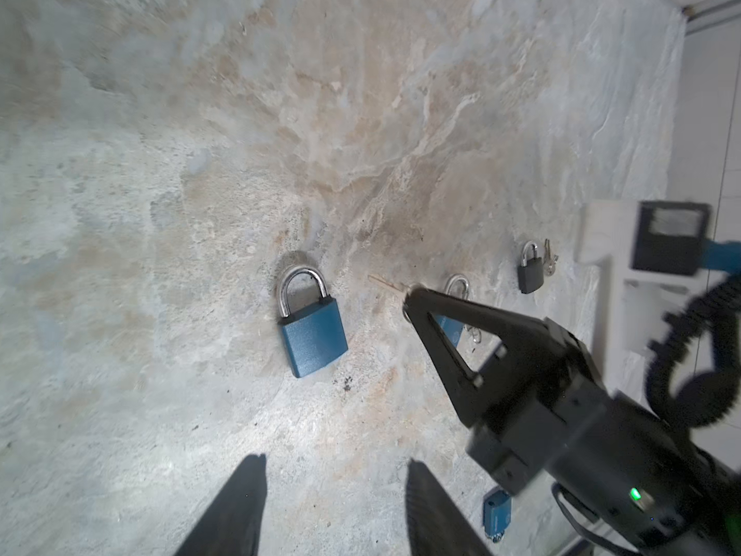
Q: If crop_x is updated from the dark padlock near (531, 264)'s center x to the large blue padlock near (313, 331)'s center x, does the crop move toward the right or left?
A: Left.
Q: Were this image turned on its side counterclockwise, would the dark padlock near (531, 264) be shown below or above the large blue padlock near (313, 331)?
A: Above.
